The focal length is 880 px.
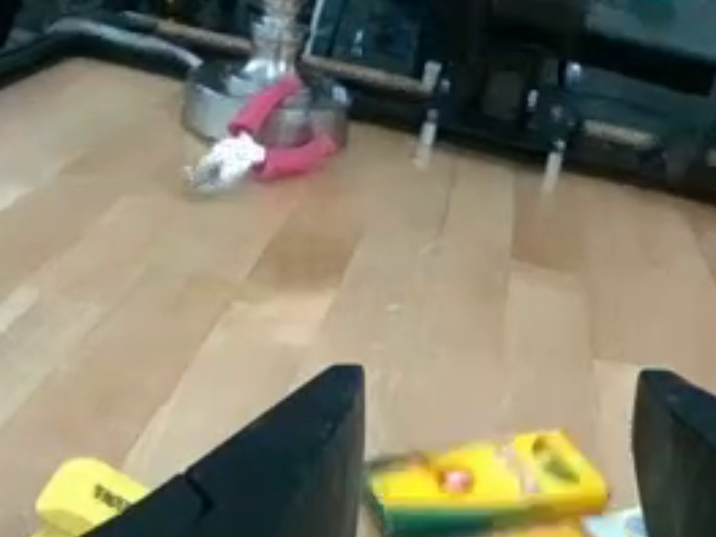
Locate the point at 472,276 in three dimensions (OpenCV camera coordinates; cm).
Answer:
(7.0, 0.5, 52.8)

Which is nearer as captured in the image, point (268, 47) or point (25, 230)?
point (25, 230)

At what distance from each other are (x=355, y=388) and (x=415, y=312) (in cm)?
37.9

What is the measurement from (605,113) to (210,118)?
38.3cm

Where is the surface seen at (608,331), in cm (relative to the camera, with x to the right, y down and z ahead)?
(14.4, 3.6, 49.8)

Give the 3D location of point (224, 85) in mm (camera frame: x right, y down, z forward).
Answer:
(-96, -134, 651)

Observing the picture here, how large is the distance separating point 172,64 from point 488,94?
27.0cm

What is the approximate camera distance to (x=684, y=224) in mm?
676

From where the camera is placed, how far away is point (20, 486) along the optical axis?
0.314m

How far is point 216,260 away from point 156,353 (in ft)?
0.321

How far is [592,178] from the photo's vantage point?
0.738m

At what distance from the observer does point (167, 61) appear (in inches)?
29.92

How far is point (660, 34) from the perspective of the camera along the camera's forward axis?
42.55 inches

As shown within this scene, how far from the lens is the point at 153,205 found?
535mm

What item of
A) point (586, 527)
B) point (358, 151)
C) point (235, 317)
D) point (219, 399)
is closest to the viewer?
point (586, 527)

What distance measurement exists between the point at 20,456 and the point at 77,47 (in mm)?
525

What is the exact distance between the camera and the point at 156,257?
1.574 feet

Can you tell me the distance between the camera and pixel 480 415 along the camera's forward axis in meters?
0.401

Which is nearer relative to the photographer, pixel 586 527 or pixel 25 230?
pixel 586 527

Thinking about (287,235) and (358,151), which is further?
(358,151)

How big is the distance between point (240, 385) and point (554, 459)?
0.450 feet

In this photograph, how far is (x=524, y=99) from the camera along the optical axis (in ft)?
2.385

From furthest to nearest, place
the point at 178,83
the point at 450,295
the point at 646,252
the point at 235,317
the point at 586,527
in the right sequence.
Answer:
the point at 178,83 > the point at 646,252 > the point at 450,295 > the point at 235,317 > the point at 586,527
